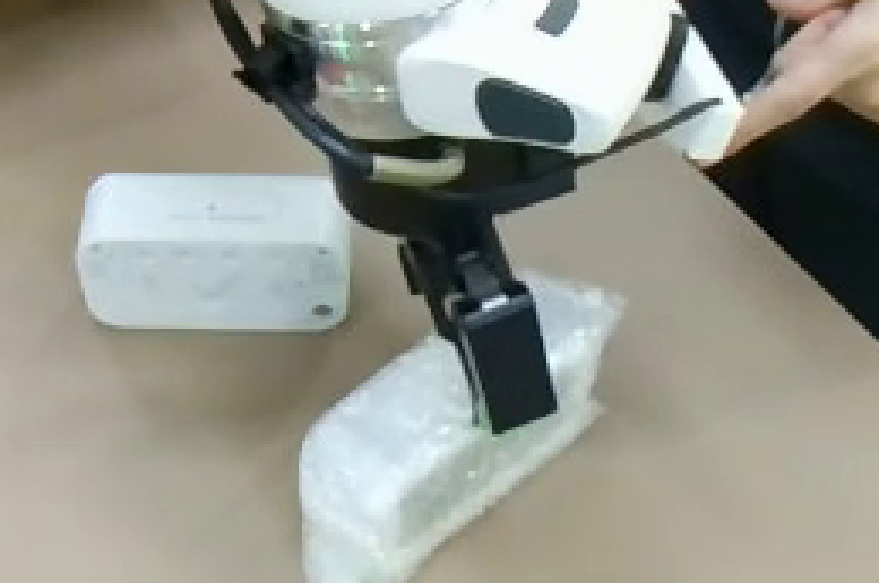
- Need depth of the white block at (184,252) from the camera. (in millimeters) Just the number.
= 577
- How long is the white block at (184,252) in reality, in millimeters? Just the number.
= 133
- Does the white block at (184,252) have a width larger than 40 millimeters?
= Yep.
